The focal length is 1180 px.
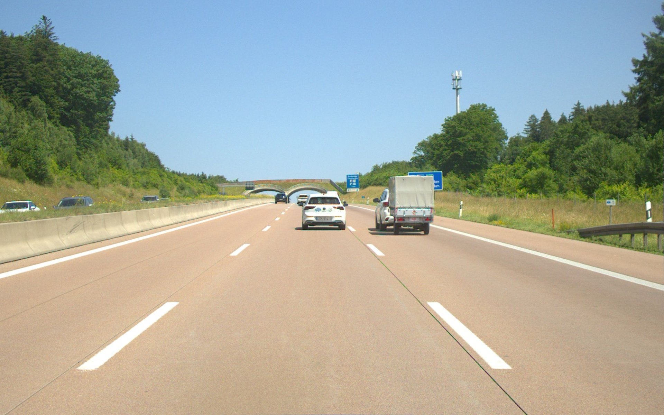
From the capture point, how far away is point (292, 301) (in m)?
15.9

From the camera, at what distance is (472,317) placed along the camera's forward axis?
1411 centimetres

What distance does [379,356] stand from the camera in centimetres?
1074

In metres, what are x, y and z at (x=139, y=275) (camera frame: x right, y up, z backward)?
(-3.30, -1.24, -20.54)

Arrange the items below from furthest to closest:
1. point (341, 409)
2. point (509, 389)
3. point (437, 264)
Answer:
point (437, 264), point (509, 389), point (341, 409)

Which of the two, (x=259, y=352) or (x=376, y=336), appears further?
(x=376, y=336)

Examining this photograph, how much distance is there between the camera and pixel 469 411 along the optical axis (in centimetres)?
825

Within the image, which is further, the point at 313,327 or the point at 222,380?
the point at 313,327

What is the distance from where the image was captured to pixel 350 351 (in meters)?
11.1

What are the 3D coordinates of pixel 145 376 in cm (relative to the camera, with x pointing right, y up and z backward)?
(-149, -139, -954)

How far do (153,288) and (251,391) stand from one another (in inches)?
369

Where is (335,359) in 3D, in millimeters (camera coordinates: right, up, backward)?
(56, -1384, -10578)

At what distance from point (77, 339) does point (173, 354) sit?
1.51m

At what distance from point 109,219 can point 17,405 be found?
95.5 ft

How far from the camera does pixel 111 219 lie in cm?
3725

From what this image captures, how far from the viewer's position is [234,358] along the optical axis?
10631mm

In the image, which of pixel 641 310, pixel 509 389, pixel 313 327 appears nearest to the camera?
pixel 509 389

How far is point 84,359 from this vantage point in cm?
1047

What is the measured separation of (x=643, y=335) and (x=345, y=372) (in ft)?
13.3

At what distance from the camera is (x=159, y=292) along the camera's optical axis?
17.3 m

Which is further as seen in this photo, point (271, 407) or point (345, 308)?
point (345, 308)

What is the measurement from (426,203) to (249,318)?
87.1 ft

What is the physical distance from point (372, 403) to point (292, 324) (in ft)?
15.8
